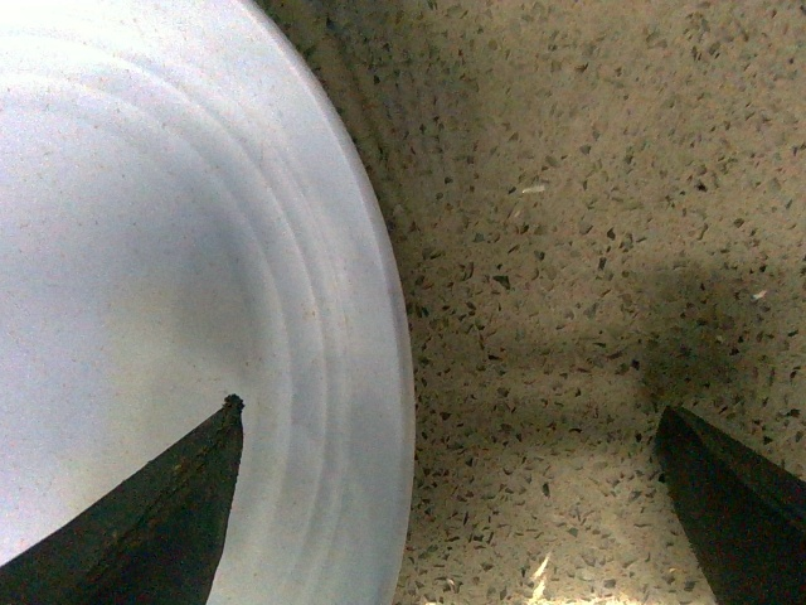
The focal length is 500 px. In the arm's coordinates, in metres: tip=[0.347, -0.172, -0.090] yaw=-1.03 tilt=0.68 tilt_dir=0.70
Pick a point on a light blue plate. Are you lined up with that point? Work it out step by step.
Light blue plate: pixel (165, 252)
Going straight down, the gripper lands at: (444, 417)
Offset right in the picture ≈ -0.063 m
Offset up in the picture ≈ 0.035 m
Picture right, in the arm's axes = (cos(yaw), sin(yaw)) = (cos(-1.03), sin(-1.03)) = (0.515, -0.857)
Picture up, in the arm's axes = (-sin(yaw), cos(yaw)) = (0.857, 0.515)
Move = offset right * picture right + offset up * picture up = -0.063 * (0.515, -0.857) + 0.035 * (0.857, 0.515) = (-0.002, 0.072) m
Target = tip + move = (0.347, -0.172) + (-0.002, 0.072) = (0.345, -0.100) m
Length of the move = sqrt((-0.002)^2 + 0.072^2) = 0.072 m
Lined up (within 0.02 m)? 0.072 >= 0.02, so no
